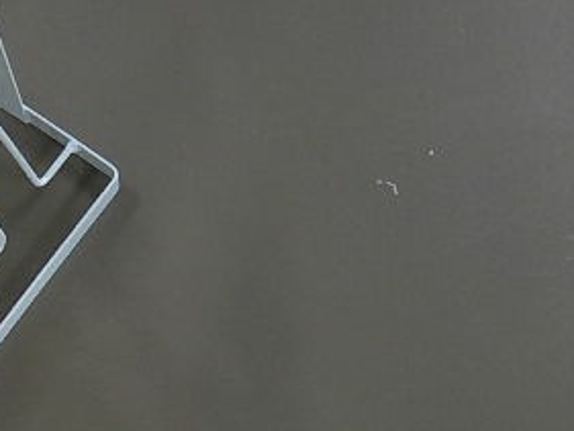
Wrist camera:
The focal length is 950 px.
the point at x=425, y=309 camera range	17.3 in.
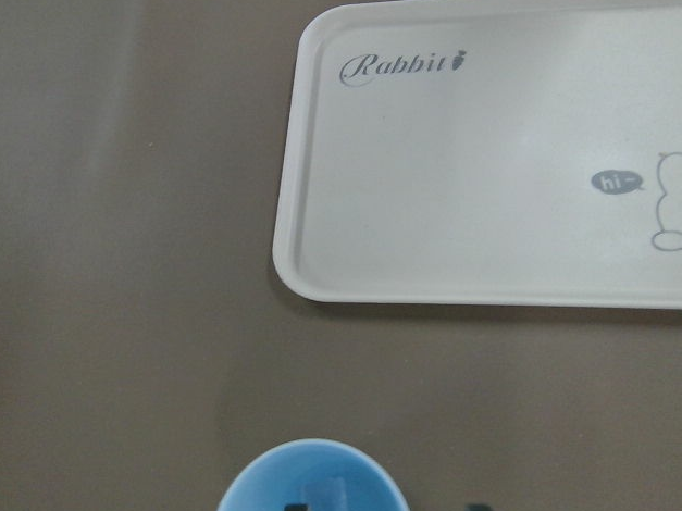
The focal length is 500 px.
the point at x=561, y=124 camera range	12.5 in.
